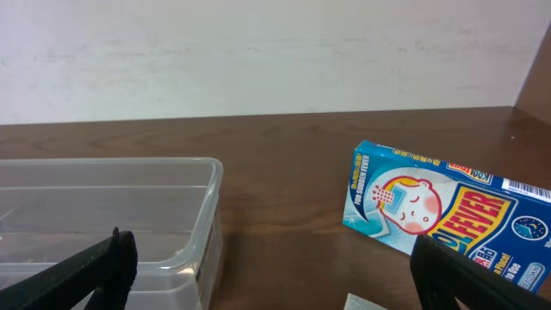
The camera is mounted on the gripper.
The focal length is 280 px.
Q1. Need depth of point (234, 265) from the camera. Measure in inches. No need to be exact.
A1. approx. 11 in

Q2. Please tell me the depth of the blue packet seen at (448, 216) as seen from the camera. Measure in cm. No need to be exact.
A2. approx. 25 cm

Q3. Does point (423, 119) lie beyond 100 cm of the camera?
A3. no

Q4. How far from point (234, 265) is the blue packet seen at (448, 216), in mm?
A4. approx. 210 mm

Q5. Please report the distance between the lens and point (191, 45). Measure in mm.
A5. approx. 543 mm

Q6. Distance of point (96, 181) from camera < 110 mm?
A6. no

